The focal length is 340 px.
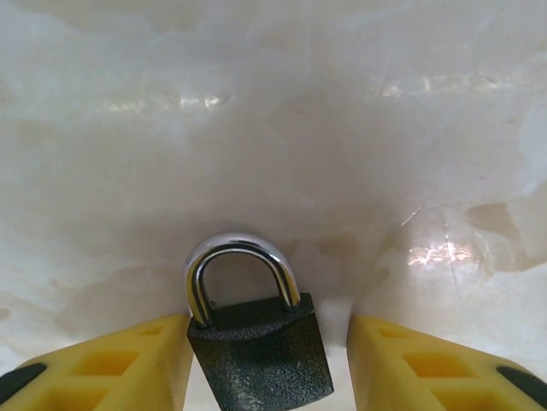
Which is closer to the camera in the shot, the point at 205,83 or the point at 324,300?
the point at 205,83

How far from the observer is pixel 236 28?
0.065 meters

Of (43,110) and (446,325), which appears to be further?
(446,325)

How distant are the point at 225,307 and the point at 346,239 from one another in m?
0.036

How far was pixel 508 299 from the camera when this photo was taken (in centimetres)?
8.9

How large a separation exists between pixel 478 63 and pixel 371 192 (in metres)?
0.033

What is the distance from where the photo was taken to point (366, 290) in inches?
3.45

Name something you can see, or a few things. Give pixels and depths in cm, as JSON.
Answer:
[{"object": "black padlock", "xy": [261, 360], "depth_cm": 8.1}]

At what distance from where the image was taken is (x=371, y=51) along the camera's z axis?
6.6cm

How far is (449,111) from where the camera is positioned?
7.0 centimetres

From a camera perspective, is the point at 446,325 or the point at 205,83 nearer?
the point at 205,83

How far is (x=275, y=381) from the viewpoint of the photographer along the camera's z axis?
0.273 feet

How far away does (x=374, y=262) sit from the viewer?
0.084 m

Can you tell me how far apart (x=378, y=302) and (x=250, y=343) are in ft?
0.116

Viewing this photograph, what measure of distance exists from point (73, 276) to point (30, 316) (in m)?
0.020

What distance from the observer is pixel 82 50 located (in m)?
0.066

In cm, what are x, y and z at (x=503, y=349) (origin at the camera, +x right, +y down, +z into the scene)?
(6.8, 4.1, 9.6)

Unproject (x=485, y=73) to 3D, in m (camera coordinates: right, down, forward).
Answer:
(0.044, -0.027, 0.067)
